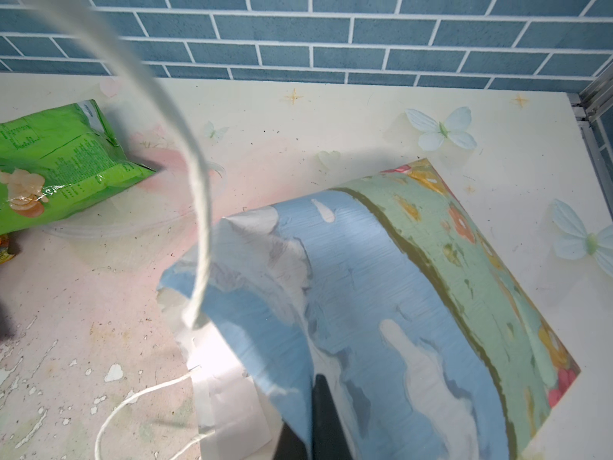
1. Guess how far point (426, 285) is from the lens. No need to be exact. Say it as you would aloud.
sixteen centimetres
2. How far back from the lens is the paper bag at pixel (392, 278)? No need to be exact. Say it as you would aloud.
sixteen centimetres
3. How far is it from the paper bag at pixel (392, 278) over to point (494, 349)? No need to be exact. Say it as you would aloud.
eight centimetres
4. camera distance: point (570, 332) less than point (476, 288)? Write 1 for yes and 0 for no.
0
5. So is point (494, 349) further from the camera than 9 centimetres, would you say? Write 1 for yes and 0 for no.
1
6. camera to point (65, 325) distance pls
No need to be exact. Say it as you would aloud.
thirty-two centimetres
